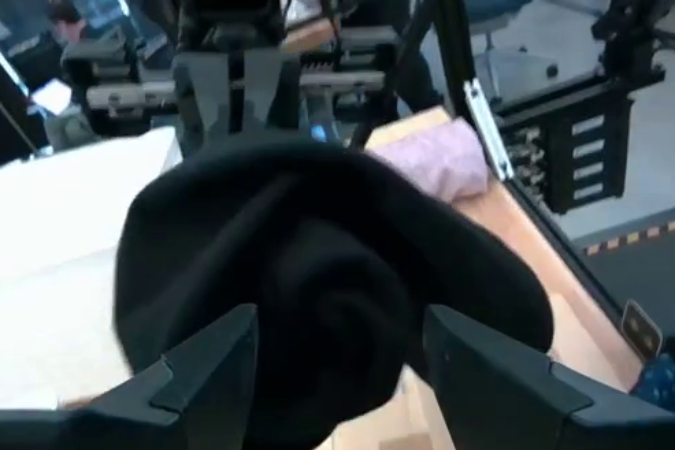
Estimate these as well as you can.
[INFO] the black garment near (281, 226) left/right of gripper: Left
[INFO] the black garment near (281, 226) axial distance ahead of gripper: 1.2 in
